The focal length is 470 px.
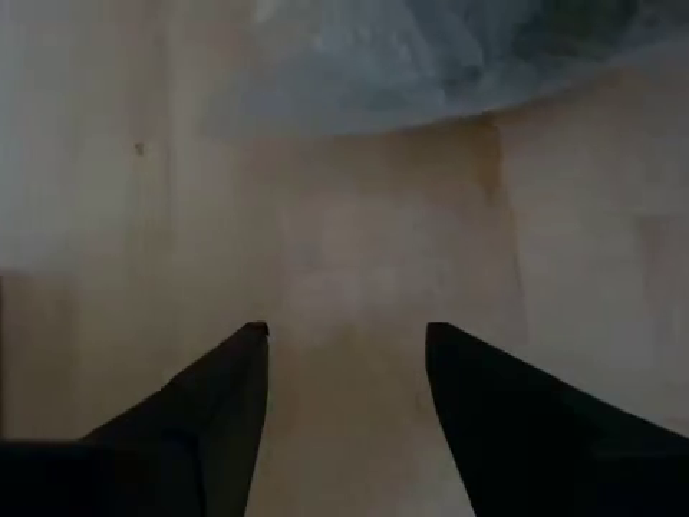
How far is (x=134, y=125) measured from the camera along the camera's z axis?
0.631ft

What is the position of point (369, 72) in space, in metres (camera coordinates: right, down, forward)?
(0.010, -0.076, 0.192)

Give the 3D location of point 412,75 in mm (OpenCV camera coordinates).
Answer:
(27, -74, 190)

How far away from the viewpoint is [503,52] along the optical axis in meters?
0.19

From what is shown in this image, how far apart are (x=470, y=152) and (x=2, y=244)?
0.20 metres

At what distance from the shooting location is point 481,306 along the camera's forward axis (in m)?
0.17

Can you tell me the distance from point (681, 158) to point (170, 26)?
21.1cm

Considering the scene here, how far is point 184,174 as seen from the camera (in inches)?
7.39

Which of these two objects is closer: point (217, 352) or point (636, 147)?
point (217, 352)

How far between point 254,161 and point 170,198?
38 mm

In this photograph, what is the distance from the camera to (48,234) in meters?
0.19

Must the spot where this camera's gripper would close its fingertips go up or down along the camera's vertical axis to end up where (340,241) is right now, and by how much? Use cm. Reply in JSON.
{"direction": "up", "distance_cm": 2.6}

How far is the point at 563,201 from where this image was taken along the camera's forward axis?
0.18 m

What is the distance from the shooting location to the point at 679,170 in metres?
0.18

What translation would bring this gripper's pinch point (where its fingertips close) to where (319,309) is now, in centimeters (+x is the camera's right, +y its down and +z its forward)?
(-1.0, -0.1, 6.6)

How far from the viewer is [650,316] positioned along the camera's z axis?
0.17 meters

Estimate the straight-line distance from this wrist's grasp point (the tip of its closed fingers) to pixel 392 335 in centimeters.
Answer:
6.6

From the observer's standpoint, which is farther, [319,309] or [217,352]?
[319,309]

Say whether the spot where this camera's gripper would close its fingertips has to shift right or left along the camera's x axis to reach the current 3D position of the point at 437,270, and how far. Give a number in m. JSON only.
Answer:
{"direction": "right", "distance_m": 0.034}

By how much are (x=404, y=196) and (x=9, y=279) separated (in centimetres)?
16.7

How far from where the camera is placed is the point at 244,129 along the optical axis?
0.19 m

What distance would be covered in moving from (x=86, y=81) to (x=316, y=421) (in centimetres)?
17.6

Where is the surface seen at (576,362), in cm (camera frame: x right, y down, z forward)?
(8.0, 3.6, 16.9)

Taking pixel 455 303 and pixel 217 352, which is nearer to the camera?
pixel 217 352
